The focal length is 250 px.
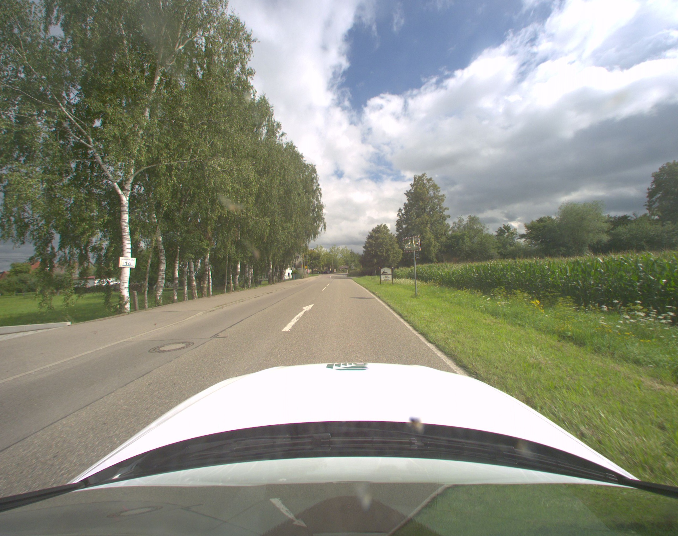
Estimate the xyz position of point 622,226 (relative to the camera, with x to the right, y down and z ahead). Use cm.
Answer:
(5360, -766, 4880)

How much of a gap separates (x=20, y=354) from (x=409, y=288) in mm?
17208

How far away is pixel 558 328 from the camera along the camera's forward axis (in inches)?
222

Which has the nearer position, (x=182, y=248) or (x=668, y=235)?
(x=182, y=248)

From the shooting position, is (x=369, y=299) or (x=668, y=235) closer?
(x=369, y=299)

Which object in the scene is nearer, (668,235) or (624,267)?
(624,267)

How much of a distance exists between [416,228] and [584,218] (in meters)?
30.0

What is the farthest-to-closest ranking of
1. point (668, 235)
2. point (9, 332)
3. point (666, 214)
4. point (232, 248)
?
1. point (666, 214)
2. point (668, 235)
3. point (232, 248)
4. point (9, 332)

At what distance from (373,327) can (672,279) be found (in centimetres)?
796

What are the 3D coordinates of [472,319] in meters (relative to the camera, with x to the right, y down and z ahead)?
(3.52, 1.44, 6.94)

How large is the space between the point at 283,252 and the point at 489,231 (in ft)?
171

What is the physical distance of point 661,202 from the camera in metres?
51.3

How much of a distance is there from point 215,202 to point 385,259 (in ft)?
143

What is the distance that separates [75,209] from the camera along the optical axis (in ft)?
30.5

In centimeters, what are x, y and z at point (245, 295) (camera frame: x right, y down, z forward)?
(-594, 175, 1537)

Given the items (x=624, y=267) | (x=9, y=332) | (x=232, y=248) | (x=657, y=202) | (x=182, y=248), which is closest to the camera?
(x=9, y=332)

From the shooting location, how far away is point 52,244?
30.7 ft

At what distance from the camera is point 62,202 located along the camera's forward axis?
9.43 m

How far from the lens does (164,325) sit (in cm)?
732

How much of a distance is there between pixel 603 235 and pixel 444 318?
59335 millimetres

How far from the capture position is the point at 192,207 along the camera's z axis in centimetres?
1191

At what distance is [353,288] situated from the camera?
19.7 m

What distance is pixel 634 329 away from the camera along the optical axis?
5245mm
